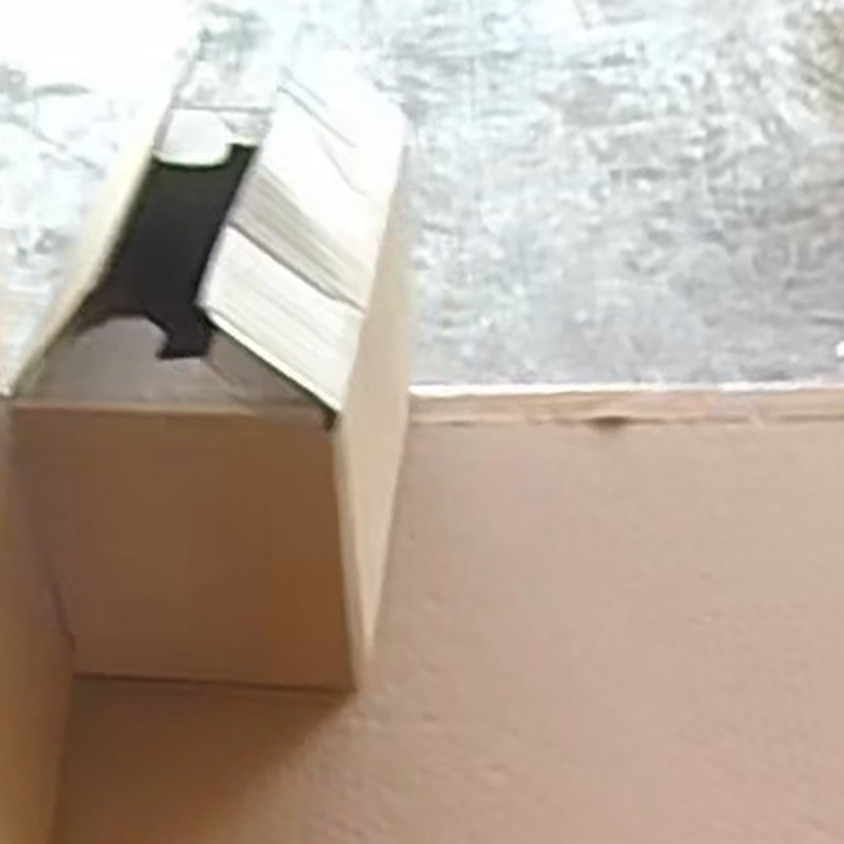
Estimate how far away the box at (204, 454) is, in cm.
68.9
